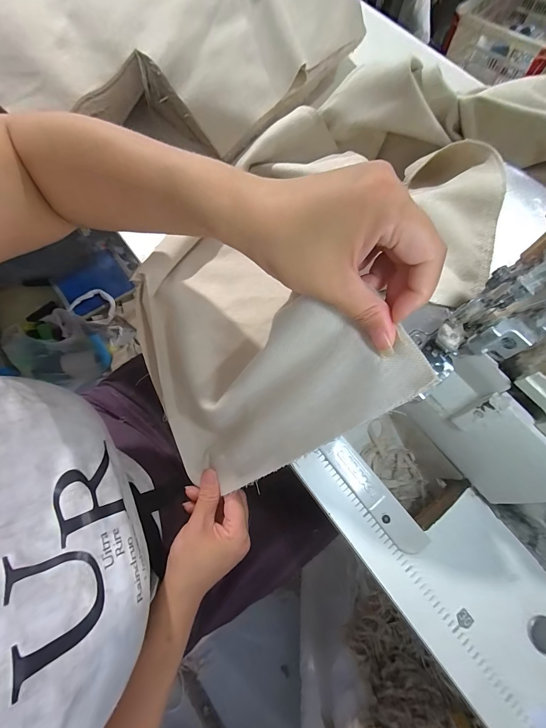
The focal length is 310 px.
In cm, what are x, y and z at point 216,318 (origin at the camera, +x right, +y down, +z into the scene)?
(-5.7, -4.6, 31.1)

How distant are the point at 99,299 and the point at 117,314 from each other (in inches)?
3.39

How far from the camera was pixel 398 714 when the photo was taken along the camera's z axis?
486 mm

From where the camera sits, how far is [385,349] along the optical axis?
0.192 metres

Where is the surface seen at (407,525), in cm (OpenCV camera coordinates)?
(11.1, 13.4, 25.4)

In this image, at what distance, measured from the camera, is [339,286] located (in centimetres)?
17.7

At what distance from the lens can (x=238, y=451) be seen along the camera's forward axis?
0.978 feet

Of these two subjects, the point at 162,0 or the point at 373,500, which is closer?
the point at 373,500

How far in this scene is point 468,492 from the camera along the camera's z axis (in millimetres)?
262

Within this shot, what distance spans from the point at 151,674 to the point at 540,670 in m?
0.298

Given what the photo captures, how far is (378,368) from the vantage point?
20.3 centimetres

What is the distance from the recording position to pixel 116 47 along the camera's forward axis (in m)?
0.306

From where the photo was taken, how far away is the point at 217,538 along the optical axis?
300mm

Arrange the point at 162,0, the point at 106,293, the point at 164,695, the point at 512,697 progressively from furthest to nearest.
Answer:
the point at 106,293, the point at 162,0, the point at 164,695, the point at 512,697

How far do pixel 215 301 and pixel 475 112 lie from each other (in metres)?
0.318

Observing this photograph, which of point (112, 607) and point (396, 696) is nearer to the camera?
point (112, 607)

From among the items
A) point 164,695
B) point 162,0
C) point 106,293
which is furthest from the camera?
point 106,293

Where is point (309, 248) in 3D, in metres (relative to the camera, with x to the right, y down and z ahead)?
(0.020, -0.062, 0.166)

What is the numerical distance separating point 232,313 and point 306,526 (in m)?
0.288

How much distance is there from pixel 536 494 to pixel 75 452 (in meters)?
0.344

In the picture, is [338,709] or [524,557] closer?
[524,557]

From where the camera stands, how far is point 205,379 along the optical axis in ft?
0.955

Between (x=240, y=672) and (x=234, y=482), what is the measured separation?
86.6 centimetres
